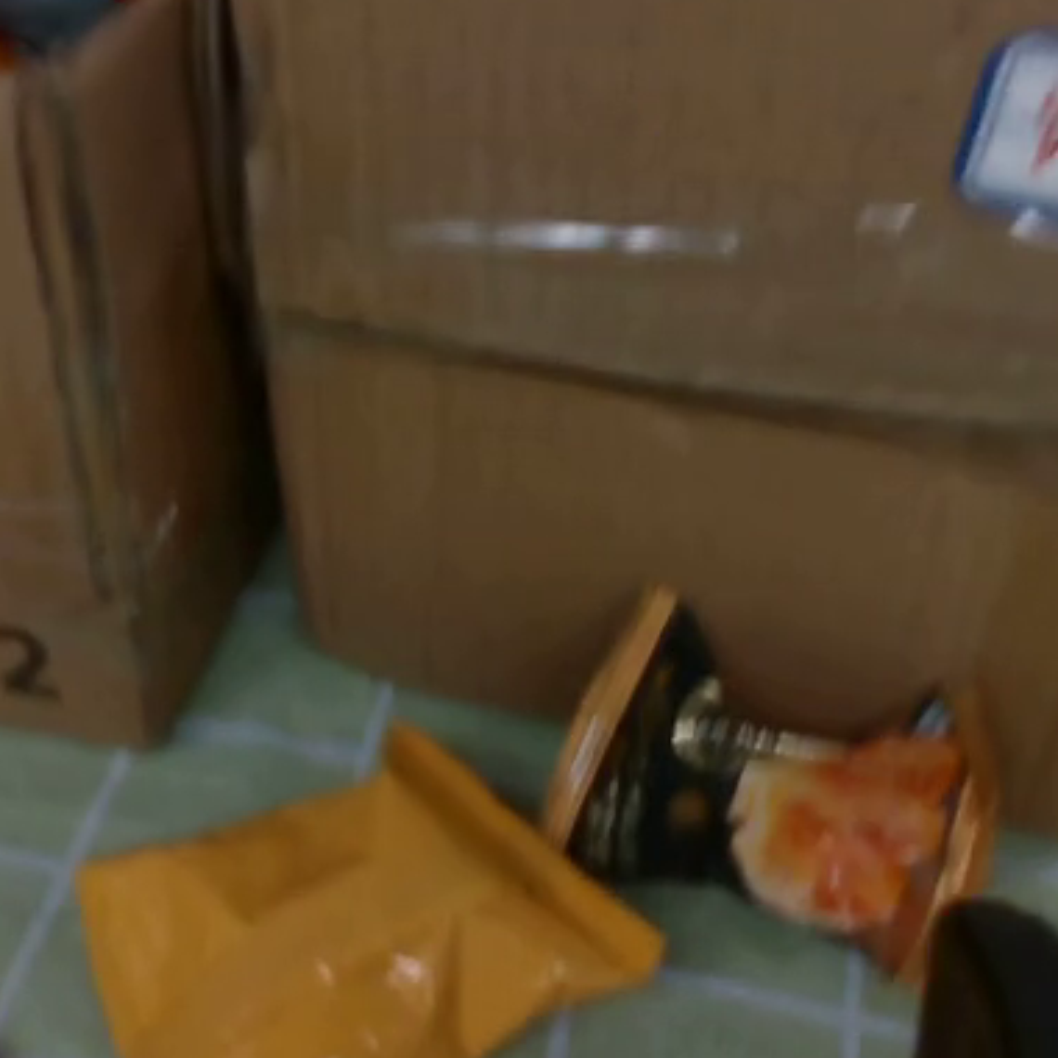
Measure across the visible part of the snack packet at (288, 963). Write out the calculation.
Physical size ≈ 8.0 cm
Opposite edges: (122, 1051), (535, 833)
Apparent size = √((535 - 122)² + (1051 - 833)²) = 467 px
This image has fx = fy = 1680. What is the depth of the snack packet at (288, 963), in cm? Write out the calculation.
Depth = focal length · physical size / apparent size = 1680 · 8.0 / 467 = 28.8 cm
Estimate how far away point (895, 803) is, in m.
0.302
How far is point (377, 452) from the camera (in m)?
0.305
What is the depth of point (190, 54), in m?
0.276
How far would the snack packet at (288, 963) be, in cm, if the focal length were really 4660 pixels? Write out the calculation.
Depth = focal length · physical size / apparent size = 4660 · 8.0 / 467 = 79.8 cm
